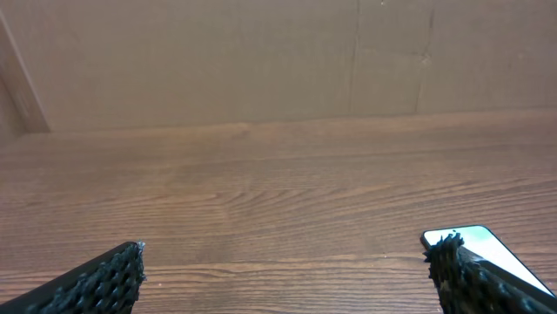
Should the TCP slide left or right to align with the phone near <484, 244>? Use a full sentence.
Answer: From the hand's current position, the phone near <484, 244> is to the right.
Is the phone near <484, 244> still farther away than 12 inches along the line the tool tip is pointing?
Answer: no
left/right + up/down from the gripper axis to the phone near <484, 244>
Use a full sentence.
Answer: The sideways and vertical offset from the gripper's axis to the phone near <484, 244> is 8.4 inches to the right and 5.4 inches down.
